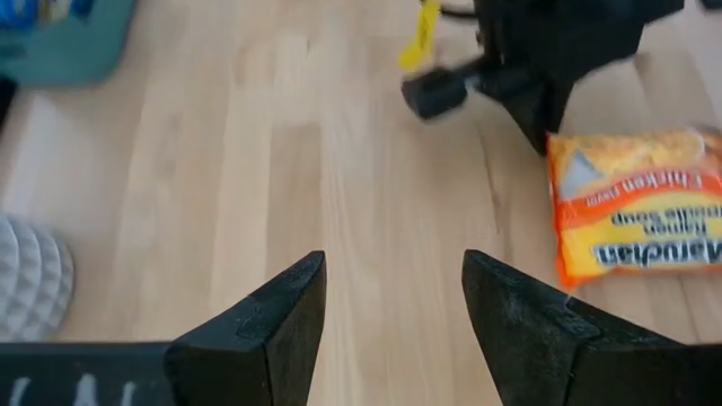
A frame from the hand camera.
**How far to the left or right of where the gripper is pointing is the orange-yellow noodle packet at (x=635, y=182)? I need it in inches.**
6.9 inches right

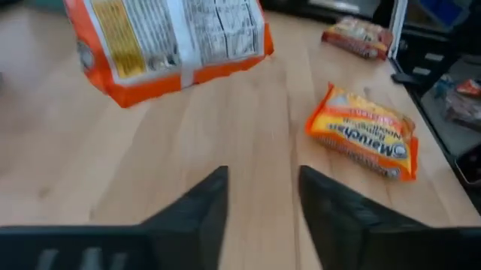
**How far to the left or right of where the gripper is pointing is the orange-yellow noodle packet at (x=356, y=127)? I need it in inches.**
5.2 inches right

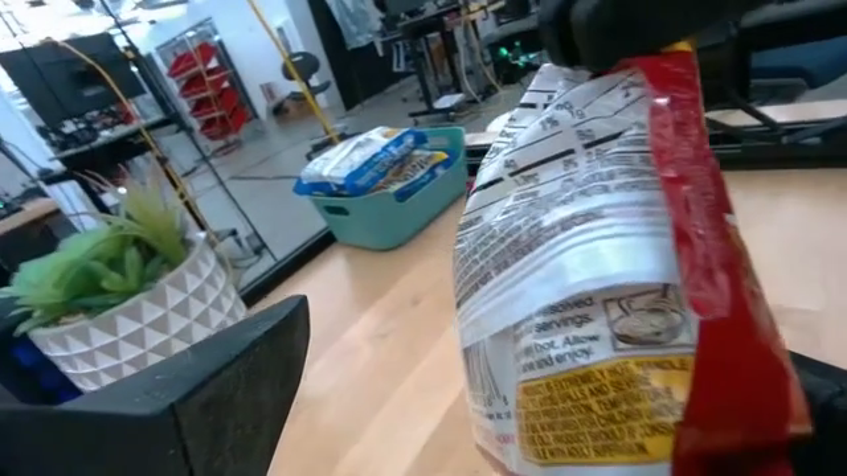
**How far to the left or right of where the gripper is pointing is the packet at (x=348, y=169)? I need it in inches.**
3.8 inches left

